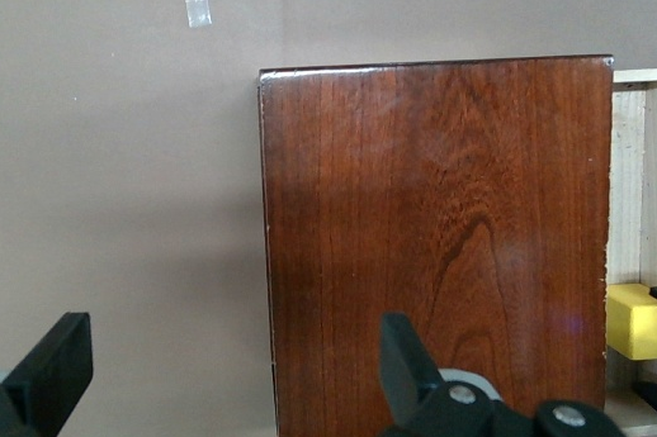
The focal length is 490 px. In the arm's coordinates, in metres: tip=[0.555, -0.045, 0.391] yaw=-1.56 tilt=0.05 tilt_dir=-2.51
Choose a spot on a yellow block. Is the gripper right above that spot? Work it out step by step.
Yellow block: at (636, 314)
Going straight down, the gripper lands at: (247, 156)
Offset right in the image ≈ 0.328 m
Offset up in the image ≈ -0.119 m
Image right, in the arm's axes = (cos(yaw), sin(yaw)) = (cos(-1.56), sin(-1.56)) = (0.011, -1.000)
Image up, in the arm's axes = (-sin(yaw), cos(yaw)) = (1.000, 0.011)
Move = offset right × image right + offset up × image up = 0.328 × (0.011, -1.000) + (-0.119) × (1.000, 0.011) = (-0.115, -0.329) m
Goal = tip + move = (0.555, -0.045) + (-0.115, -0.329) = (0.440, -0.374) m
Length of the move = √((-0.115)² + (-0.329)²) = 0.349 m
Lined up (within 0.02 m)? 0.349 ≥ 0.02, so no
